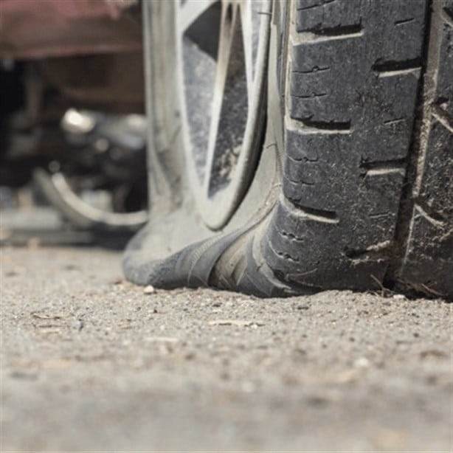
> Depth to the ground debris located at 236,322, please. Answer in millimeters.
904mm
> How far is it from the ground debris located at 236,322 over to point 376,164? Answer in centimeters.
11.4cm
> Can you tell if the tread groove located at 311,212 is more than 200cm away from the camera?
no
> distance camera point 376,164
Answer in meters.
0.901m
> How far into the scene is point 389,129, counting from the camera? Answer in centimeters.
89.1cm
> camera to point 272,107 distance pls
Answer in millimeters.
990mm
